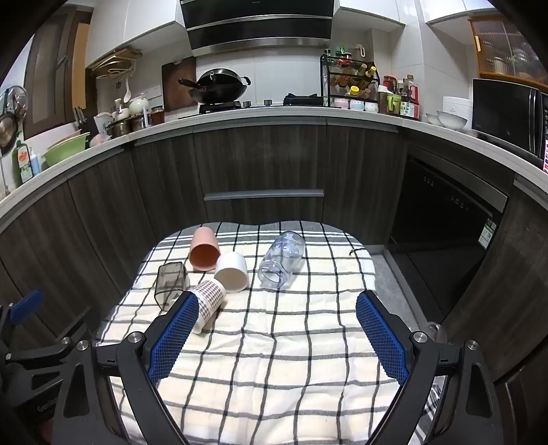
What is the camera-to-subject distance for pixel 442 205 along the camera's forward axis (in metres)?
0.61

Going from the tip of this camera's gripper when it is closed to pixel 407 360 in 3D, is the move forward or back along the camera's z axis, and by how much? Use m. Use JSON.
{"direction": "back", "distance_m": 0.071}

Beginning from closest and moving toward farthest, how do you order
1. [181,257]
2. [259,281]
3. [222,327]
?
[222,327] → [259,281] → [181,257]

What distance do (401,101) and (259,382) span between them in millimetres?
1234

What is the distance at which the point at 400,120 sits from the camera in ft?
2.44

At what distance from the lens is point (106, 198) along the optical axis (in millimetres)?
708

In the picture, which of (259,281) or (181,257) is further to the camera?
(181,257)

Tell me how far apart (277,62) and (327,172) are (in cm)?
90.2

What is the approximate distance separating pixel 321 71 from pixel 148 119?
1.23 meters

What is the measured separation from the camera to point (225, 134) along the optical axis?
2.746ft

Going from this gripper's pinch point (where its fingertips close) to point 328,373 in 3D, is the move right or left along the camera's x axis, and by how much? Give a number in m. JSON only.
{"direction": "right", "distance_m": 0.077}

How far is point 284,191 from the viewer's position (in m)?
0.99

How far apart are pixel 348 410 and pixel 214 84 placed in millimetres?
1231

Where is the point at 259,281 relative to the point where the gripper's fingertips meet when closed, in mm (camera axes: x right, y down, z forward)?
(-40, 63, 314)

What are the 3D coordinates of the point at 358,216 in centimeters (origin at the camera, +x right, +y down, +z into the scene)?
(42.7, -9.9, 106.0)

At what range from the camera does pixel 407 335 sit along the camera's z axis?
6.9 cm

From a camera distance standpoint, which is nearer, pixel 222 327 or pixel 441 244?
pixel 222 327

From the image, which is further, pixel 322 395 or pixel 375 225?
pixel 375 225

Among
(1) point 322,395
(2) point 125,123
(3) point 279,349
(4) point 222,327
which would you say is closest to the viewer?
(1) point 322,395

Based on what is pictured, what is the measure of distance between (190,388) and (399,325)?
1.032 feet

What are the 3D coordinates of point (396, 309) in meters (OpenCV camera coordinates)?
(0.574, 0.357, 0.861)

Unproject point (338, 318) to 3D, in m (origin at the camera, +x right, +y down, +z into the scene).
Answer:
(0.111, 0.151, 0.351)

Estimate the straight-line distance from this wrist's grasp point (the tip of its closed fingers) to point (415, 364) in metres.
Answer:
0.09

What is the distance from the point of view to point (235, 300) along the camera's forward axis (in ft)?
1.31

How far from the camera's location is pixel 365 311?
0.10 metres

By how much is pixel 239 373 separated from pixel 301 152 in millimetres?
862

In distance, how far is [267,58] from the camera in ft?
3.42
